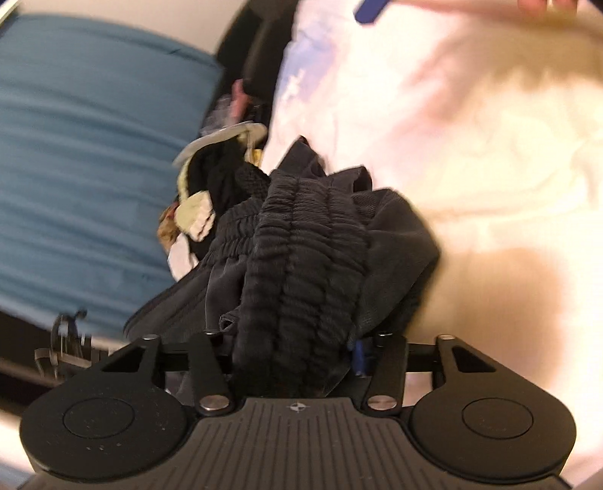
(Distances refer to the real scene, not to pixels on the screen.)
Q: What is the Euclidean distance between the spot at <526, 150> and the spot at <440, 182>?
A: Somewhere around 74 mm.
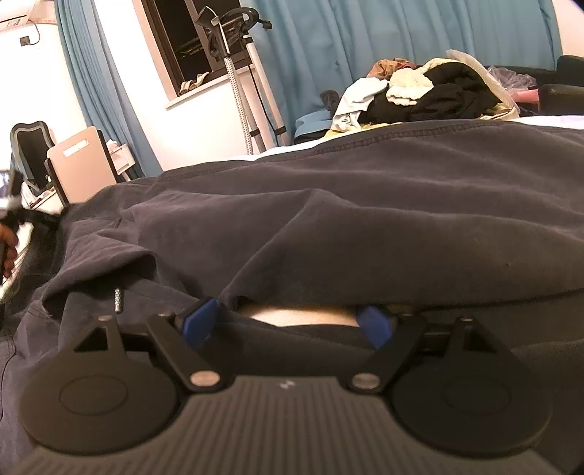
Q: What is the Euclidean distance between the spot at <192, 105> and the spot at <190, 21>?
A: Somewhere around 590 mm.
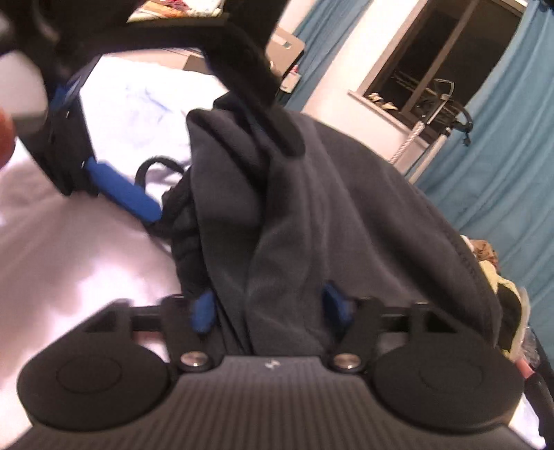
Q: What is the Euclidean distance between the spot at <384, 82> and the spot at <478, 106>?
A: Somewhere around 774 mm.
